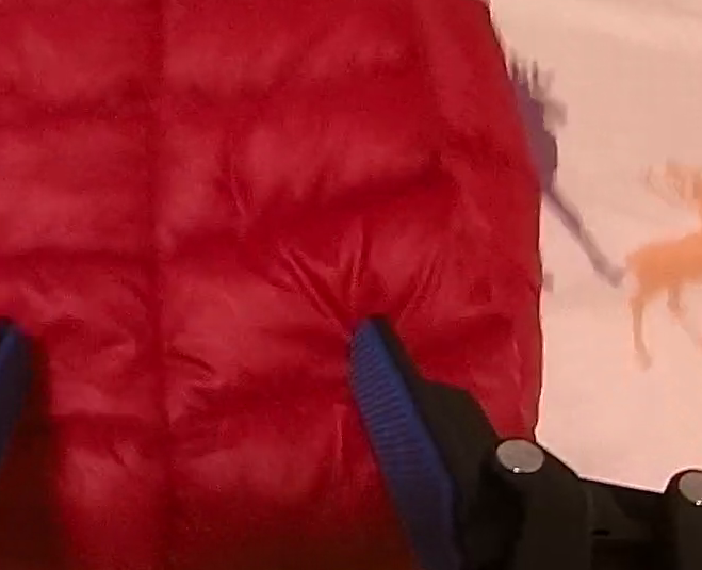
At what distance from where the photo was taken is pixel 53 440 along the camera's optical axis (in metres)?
0.112

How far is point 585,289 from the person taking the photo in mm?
191

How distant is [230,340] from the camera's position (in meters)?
0.123

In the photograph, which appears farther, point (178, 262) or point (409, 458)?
point (178, 262)

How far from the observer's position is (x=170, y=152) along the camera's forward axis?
5.23 inches

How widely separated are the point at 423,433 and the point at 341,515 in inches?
1.53

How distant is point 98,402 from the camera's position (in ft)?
0.379

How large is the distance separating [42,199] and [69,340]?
3.1 cm

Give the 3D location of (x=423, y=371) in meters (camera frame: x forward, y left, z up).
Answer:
(0.129, -0.015, -0.017)

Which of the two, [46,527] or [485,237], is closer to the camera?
[46,527]

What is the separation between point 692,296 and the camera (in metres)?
0.191

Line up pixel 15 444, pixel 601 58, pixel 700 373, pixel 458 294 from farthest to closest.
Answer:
pixel 601 58 > pixel 700 373 > pixel 458 294 > pixel 15 444

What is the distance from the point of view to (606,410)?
0.556 feet

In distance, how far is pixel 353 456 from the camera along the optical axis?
0.123 meters

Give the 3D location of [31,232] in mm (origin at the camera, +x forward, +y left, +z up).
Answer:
(121, 64, 9)

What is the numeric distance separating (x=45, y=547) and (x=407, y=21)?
0.152m

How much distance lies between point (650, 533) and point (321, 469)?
0.204ft

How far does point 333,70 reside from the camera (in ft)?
0.489

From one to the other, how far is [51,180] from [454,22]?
120 mm

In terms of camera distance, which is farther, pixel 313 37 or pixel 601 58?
pixel 601 58

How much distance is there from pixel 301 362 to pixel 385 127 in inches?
2.21

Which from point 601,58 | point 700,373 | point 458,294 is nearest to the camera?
point 458,294

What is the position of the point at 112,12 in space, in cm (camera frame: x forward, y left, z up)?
(14.3, 5.7, 6.6)
